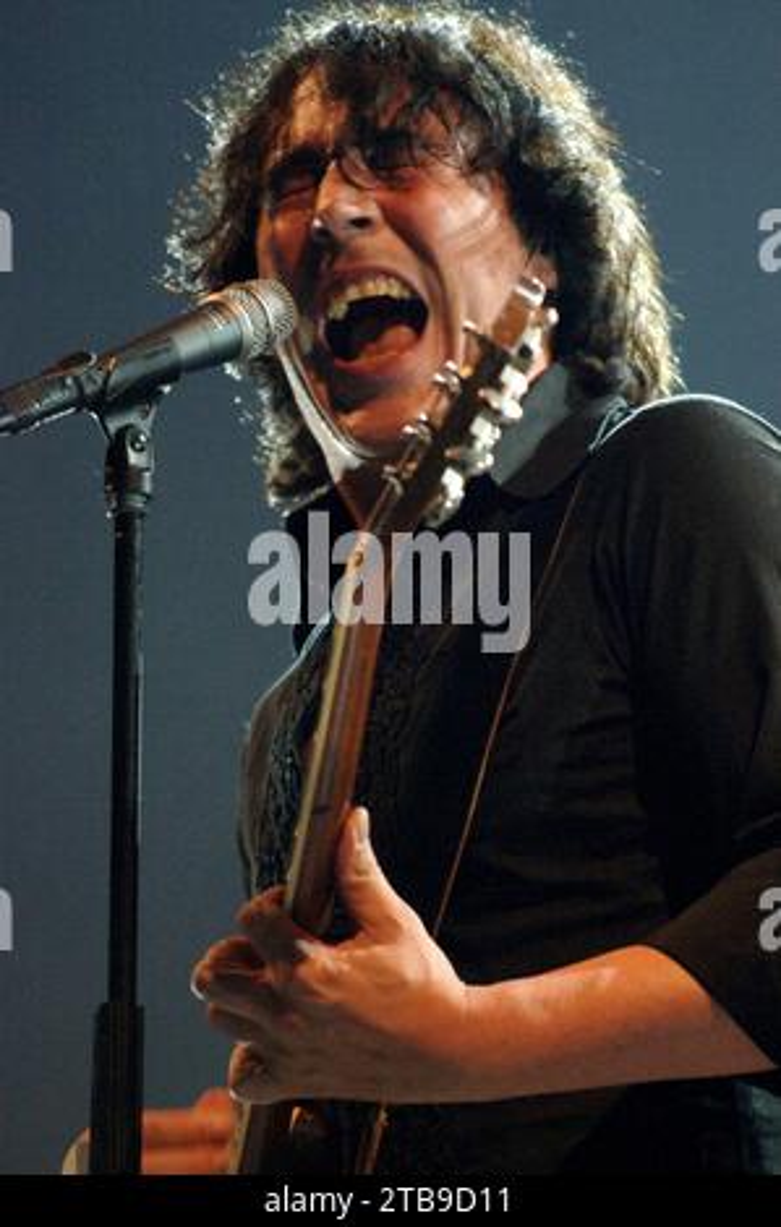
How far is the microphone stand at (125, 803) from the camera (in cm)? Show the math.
Opposite edges: (130, 397), (110, 1173)
Physical size ≈ 30.1 cm
Size in pixels = sqrt((130 - 110)^2 + (1173 - 397)^2) = 776 px
Focal length ≈ 6760 px
Distance = focal length * physical size / size in pixels = 6760 * 30.1 / 776 = 262.2 cm
